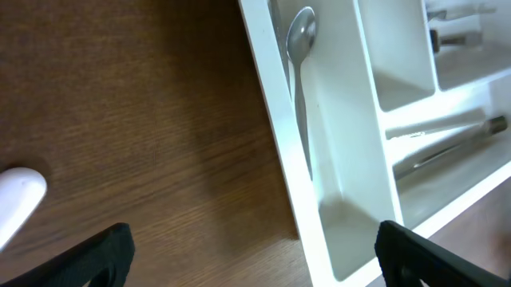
**Question:** If the white plastic utensil handle at <21, 182> and the steel spoon at <300, 34> were towed in a line straight toward the camera, would the white plastic utensil handle at <21, 182> be in front?
**Answer:** yes

**Question:** If the camera pans right, will the white plastic utensil handle at <21, 182> drift toward the middle of the frame?
**Answer:** no

**Question:** For a grab at the centre of this view, which way should the robot correct to get the white plastic utensil handle at <21, 182>, left or right?
**Answer:** left

**Question:** A robot ignoring depth compares the image sizes of the steel spoon at <300, 34> and the white plastic utensil handle at <21, 182>. Would it underestimate or overestimate the true size of the white plastic utensil handle at <21, 182> relative to the steel spoon at <300, 34>?
**Answer:** overestimate

